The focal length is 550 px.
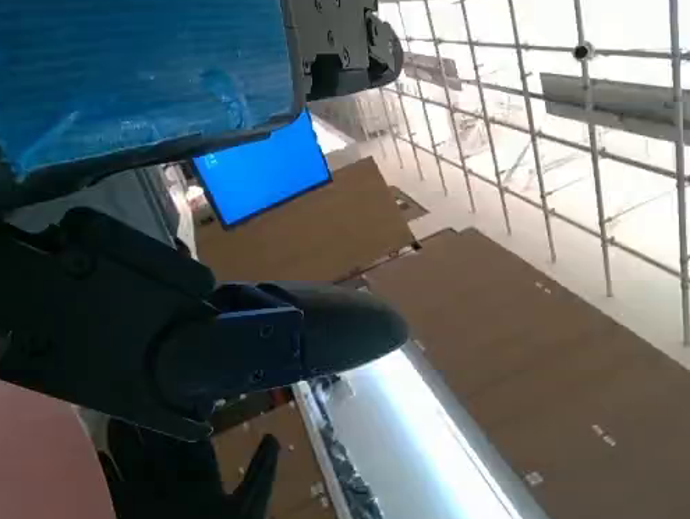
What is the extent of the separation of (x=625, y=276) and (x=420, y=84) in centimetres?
262.5

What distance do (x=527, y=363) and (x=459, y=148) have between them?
2.58 meters

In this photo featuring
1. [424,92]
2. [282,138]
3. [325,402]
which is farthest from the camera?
[424,92]

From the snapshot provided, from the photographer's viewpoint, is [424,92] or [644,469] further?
[424,92]

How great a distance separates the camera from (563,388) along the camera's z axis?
257.1cm

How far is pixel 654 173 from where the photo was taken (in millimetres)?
3218

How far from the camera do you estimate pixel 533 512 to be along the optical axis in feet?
7.21

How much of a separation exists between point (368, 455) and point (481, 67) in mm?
3095

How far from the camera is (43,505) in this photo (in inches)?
12.99

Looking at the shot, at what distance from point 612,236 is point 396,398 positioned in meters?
1.81

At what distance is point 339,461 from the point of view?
279.2cm

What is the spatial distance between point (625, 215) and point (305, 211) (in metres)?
2.07

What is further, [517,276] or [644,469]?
[517,276]

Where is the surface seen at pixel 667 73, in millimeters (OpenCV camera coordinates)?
(1641, -952, 2846)

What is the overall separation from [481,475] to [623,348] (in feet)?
3.02

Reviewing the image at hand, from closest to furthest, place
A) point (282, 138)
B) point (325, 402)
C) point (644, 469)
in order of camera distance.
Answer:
point (282, 138) → point (644, 469) → point (325, 402)

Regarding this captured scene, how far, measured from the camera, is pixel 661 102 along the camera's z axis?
9.662ft

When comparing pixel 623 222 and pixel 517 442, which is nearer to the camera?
pixel 517 442

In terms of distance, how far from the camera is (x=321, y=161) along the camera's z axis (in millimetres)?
1523

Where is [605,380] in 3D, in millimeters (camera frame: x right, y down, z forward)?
(1170, 542, 2552)

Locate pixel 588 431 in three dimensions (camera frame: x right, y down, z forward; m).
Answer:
(1.010, 0.715, 2.357)

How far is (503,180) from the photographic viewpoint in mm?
4545

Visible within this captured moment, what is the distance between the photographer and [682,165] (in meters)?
2.96
